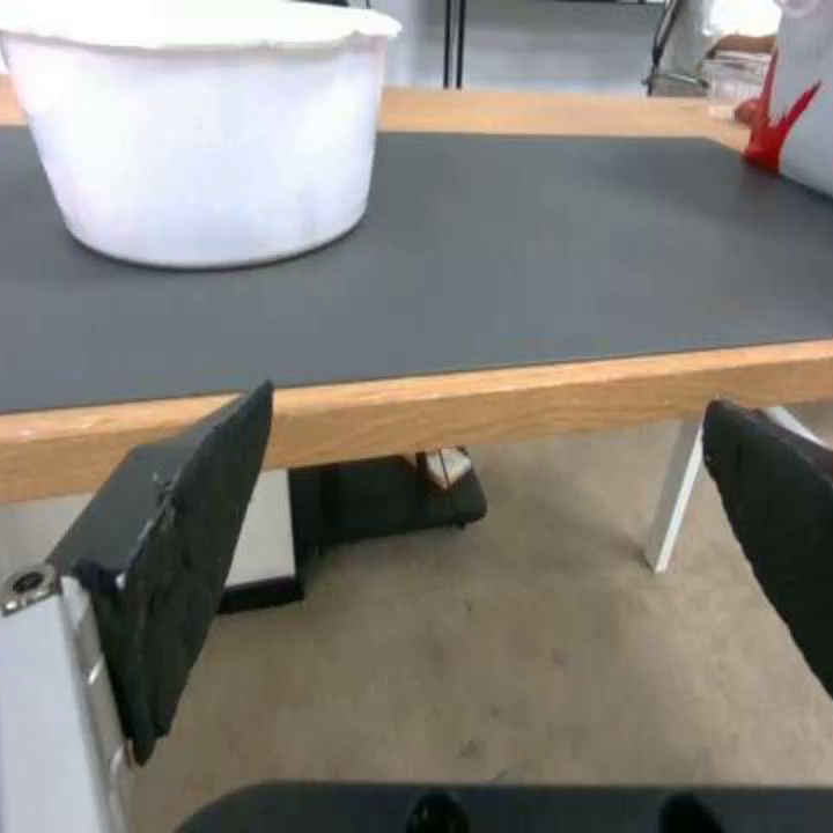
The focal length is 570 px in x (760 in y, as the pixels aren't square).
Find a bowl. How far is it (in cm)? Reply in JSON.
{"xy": [201, 140], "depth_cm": 27.2}
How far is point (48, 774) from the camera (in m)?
0.058
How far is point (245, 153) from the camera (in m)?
0.282
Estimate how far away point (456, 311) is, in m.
0.301
